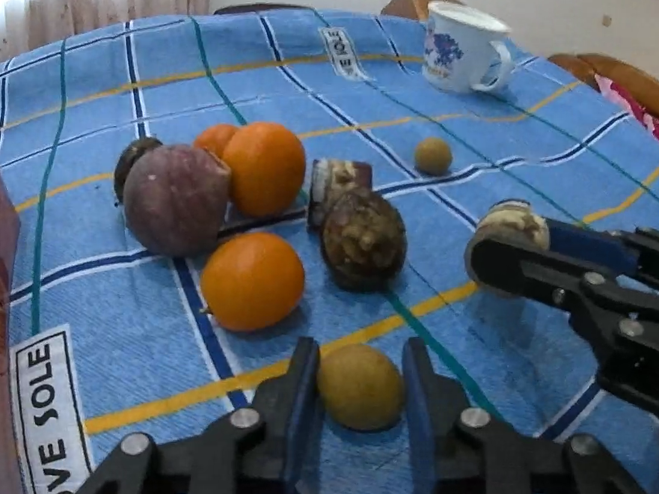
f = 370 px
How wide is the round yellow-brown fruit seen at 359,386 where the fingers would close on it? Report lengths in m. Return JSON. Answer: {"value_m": 0.024}
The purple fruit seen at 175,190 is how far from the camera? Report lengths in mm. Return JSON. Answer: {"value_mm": 131}
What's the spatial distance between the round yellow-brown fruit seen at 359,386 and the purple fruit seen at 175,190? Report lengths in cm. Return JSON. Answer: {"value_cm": 10.0}
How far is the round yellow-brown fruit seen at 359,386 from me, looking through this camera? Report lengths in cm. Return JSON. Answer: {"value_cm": 10.2}
